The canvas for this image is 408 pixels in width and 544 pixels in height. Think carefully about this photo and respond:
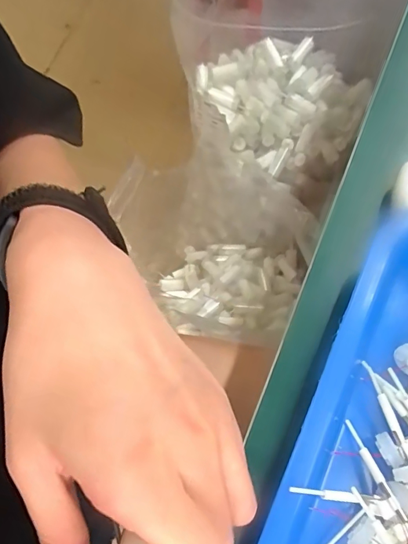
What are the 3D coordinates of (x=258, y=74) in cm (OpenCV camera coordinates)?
(8.9, -28.2, 79.2)

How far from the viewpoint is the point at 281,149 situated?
0.733m

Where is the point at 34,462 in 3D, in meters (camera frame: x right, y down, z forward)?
(-0.056, 0.064, 0.138)

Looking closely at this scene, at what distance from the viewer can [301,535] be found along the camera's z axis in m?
0.206

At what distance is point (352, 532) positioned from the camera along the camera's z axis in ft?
0.670

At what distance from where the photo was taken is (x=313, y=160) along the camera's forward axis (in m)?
0.731

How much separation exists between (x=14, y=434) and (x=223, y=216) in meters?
0.772

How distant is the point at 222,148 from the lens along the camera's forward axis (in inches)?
28.88

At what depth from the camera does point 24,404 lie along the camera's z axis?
0.142 meters

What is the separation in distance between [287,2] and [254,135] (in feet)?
0.753

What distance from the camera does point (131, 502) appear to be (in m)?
0.117

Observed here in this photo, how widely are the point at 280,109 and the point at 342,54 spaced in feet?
0.594

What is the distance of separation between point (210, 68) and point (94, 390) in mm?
765

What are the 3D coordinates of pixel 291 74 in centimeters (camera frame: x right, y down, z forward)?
(14.0, -28.1, 78.5)

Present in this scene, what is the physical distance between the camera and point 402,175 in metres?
0.315

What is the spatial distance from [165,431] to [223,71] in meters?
0.750

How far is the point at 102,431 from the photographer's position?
0.127 meters
